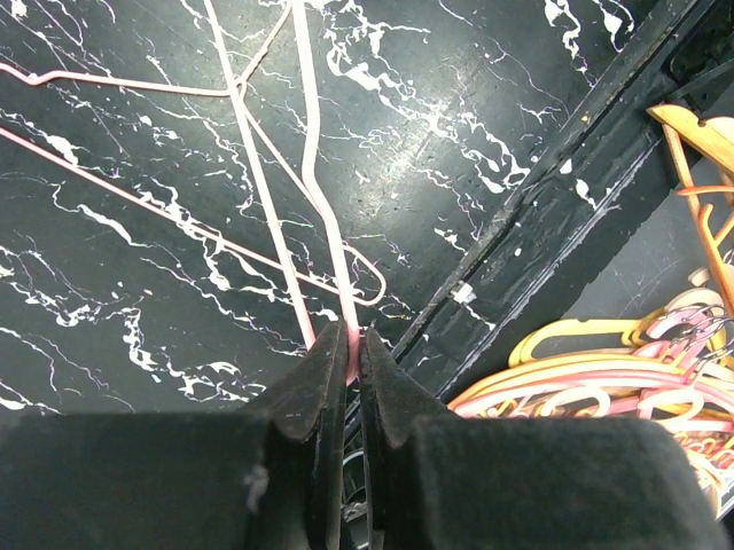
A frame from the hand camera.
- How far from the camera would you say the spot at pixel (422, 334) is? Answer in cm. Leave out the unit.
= 47.3
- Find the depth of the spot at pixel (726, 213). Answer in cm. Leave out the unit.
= 47.3
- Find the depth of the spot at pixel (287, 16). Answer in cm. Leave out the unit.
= 35.7
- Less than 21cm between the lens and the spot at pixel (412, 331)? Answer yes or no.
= no
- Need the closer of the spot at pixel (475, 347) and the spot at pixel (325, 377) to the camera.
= spot at pixel (325, 377)
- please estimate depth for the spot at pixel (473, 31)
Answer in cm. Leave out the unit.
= 38.7
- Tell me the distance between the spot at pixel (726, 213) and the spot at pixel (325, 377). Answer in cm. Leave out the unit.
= 55.6
